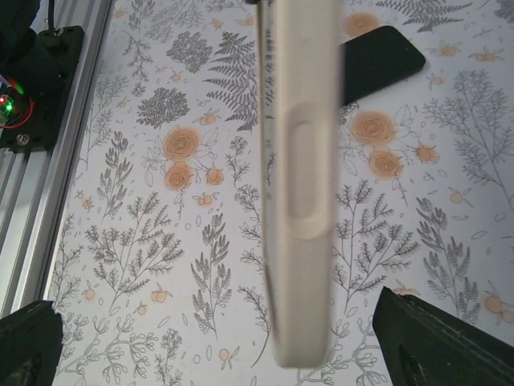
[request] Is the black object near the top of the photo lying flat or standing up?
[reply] Lying flat
[request] What planar nudge makes the fingers point straight at the spot @ (x=298, y=201)?
[reply] Right 0.6 inches, up 1.6 inches
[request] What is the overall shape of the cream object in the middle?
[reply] A long, narrow rectangle
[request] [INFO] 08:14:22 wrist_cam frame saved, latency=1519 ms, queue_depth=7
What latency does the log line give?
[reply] 1519 ms
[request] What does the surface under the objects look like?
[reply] It is a white surface printed with grey leafy plants and orange flowers.
